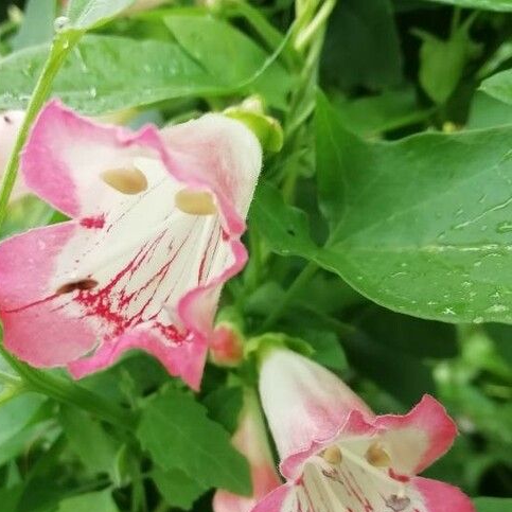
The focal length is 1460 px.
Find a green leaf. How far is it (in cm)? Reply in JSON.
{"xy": [116, 74], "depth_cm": 22.4}
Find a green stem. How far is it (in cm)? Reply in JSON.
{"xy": [30, 116], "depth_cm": 18.6}
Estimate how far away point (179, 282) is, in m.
0.204
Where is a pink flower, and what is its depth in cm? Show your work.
Position in the image: (125, 242)
Edge pixels: (28, 360), (225, 119)
Size in the image = √((225 - 28)² + (360 - 119)²) = 311 px
True size ≈ 4.1 cm
Distance from the camera = focal length × true size / size in the image = 1460 × 4.1 / 311 = 19.2 cm
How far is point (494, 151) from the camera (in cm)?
20.7
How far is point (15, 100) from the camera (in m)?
0.216
